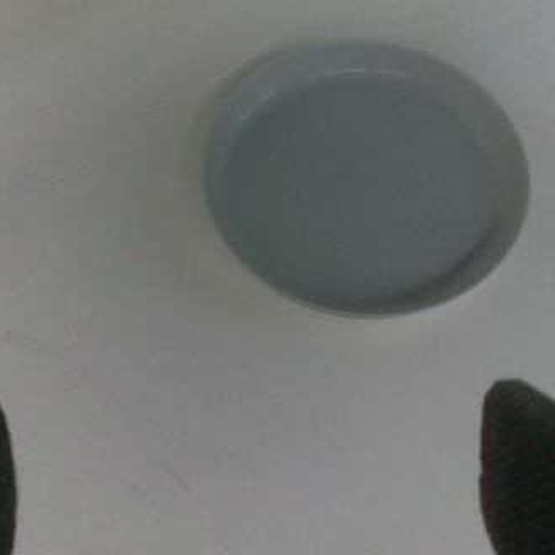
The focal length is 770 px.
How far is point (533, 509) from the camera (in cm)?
10.0
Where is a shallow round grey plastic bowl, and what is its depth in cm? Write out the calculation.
Pixel: (366, 164)
Opposite edges: (205, 179), (526, 179)
Size in the image = 526 - 205 = 321 px
Physical size: about 18.0 cm
Distance from the camera = focal length * physical size / size in the image = 770 * 18.0 / 321 = 43.2 cm
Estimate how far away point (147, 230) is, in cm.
44.9
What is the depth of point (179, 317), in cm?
42.3
